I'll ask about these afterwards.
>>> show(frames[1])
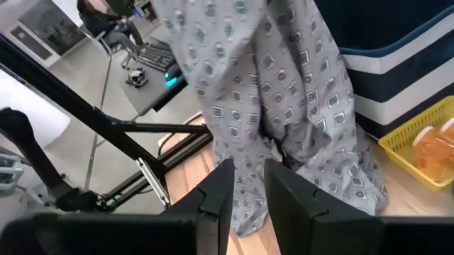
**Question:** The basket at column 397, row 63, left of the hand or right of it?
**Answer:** right

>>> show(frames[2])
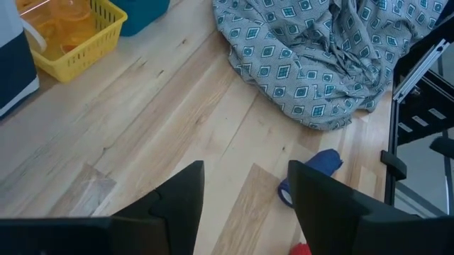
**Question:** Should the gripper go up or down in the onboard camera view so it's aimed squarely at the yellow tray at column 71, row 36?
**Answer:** up

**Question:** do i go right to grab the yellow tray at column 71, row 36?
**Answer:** Nope

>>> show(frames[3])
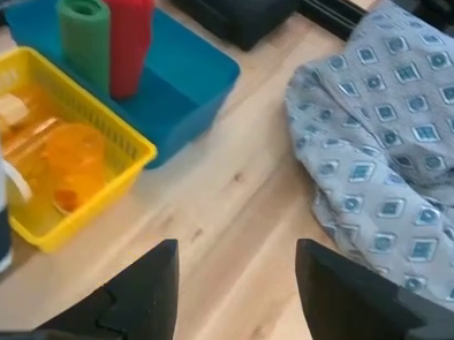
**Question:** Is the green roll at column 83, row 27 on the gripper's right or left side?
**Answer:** left

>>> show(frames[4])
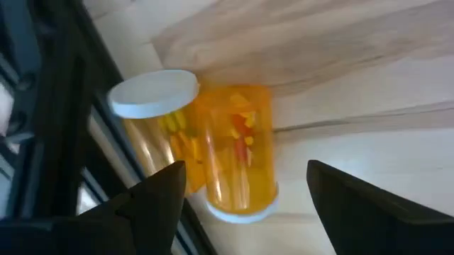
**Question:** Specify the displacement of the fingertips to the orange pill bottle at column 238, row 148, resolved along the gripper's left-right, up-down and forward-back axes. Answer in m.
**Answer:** left 0.005 / up 0.000 / forward 0.024

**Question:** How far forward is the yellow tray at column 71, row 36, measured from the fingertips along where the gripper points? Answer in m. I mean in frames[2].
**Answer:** 0.215

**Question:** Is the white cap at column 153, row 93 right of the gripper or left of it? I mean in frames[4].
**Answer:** left

